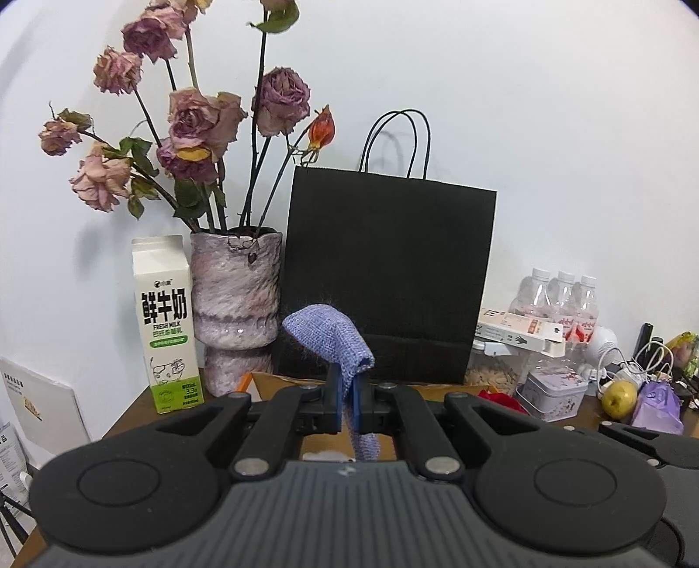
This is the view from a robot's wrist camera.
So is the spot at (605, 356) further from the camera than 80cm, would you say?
Nope.
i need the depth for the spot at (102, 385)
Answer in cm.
55.0cm.
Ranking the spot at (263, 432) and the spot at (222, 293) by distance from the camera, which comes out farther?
The spot at (222, 293).
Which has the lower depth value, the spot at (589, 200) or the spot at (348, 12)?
The spot at (348, 12).
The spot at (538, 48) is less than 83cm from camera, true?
Yep.
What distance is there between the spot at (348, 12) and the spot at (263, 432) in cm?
58.5cm.
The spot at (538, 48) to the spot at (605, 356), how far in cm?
59.3cm.
